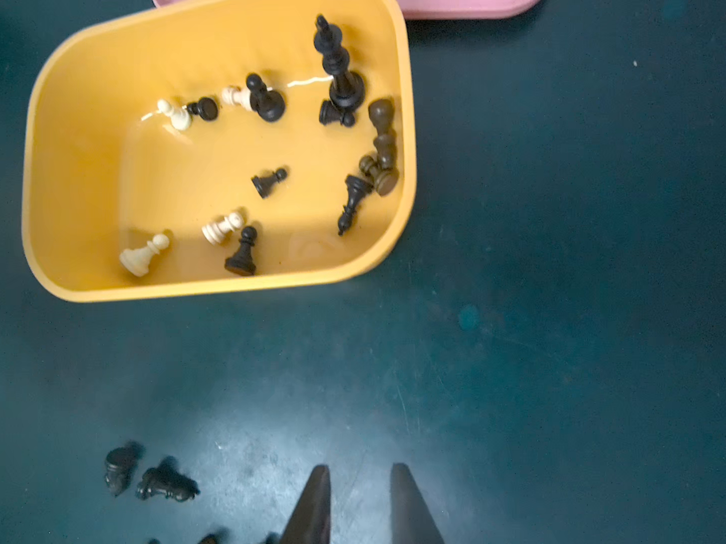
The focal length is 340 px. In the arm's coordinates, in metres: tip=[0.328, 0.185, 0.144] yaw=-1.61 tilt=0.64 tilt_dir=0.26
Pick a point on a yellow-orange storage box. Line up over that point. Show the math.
Yellow-orange storage box: at (33, 156)
Going straight down, the gripper lands at: (393, 406)
Gap right in the image ≈ -0.221 m
Gap up in the image ≈ 0.146 m
Image right, in the arm's axes = (cos(yaw), sin(yaw)) = (cos(-1.61), sin(-1.61)) = (-0.039, -0.999)
Image up, in the arm's axes = (-sin(yaw), cos(yaw)) = (0.999, -0.039)
Move = gap right * image right + gap up * image up = -0.221 * (-0.039, -0.999) + 0.146 * (0.999, -0.039) = (0.154, 0.215) m
Goal = tip + move = (0.328, 0.185) + (0.154, 0.215) = (0.482, 0.400) m
Length of the move = sqrt(0.154^2 + 0.215^2) = 0.264 m
Lined up to begin with (within 0.02 m)? 0.264 >= 0.02, so no
